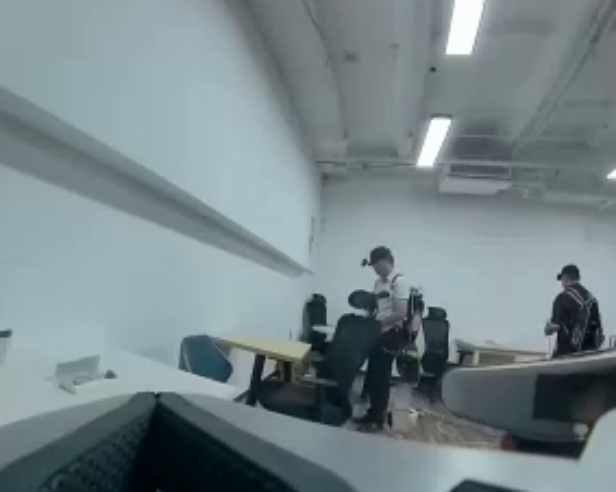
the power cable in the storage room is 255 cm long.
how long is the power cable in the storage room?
255 cm
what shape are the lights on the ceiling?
long rectangles
What's the z-distance of the point at column 292, row 29 from the camera?
Looks like 2.17 metres.
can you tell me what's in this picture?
a tilted view of a white-walled office with desks and dark chairs, where two people in caps are standing and wearing gear strapped to their backs.
Would you say the point near column 81, row 373 or the point at column 286, row 164 is farther from the camera?
The more distant is the point at column 286, row 164.
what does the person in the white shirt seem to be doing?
handling an office chair
